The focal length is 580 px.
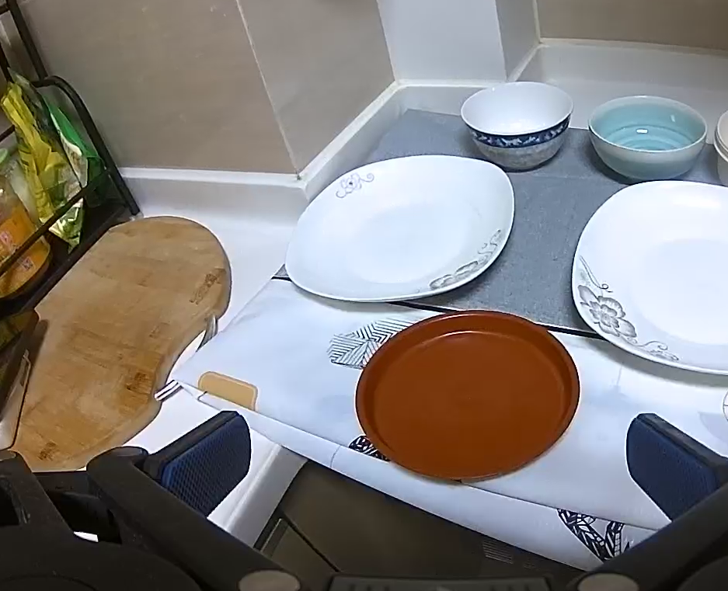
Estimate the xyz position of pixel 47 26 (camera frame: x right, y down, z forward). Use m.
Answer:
(-0.420, -0.334, 0.603)

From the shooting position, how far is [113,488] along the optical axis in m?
0.09

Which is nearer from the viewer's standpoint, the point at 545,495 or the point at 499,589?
the point at 499,589

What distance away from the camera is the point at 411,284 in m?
0.49

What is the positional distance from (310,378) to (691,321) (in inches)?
11.72

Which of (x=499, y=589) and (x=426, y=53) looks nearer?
(x=499, y=589)

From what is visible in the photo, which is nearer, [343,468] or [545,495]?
[545,495]

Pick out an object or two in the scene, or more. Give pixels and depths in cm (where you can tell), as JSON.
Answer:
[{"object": "round brown plate", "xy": [468, 394], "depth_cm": 40.1}, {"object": "grey mat", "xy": [541, 218], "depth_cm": 52.5}, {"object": "teal bowl", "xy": [646, 137]}, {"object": "wooden cutting board", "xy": [110, 335], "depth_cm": 55.4}, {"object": "blue-rimmed white bowl", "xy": [516, 125]}, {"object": "patterned cloth", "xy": [615, 420]}]

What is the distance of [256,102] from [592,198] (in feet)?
1.13

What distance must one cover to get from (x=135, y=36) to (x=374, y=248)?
0.35m

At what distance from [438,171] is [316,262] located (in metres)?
0.16

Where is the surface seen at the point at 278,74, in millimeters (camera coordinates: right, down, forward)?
(-88, -215, 534)

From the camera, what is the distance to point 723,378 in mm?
350

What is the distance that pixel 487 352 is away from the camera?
42.4 cm

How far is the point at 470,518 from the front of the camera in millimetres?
345

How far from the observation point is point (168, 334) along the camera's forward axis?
20.85 inches

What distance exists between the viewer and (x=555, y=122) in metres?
0.59

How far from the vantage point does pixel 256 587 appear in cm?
6.2
